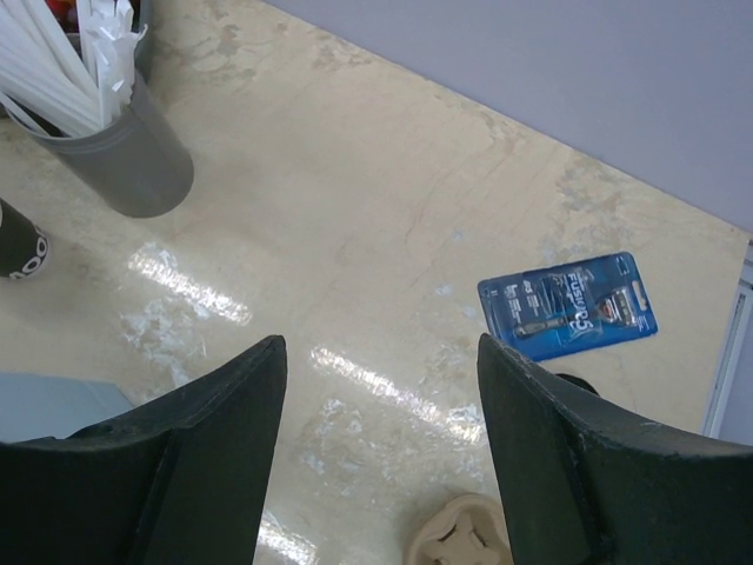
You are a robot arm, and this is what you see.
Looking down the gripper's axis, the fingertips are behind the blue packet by 240 millimeters.
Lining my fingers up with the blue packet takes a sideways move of 210 millimeters right.
